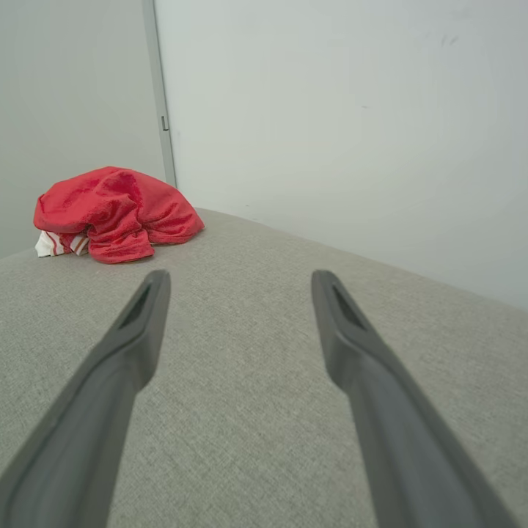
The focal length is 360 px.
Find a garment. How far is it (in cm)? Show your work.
Pixel: (111, 211)
Edges: (33, 221), (193, 207)
Size in pixels = sqrt((193 - 33)^2 + (221 - 207)^2) = 161 px
Real size ≈ 20.2 cm
Distance from the camera = focal length * real size / size in pixels = 360 * 20.2 / 161 = 45.2 cm
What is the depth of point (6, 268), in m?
0.452
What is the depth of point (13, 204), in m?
0.743
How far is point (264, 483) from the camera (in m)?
0.194
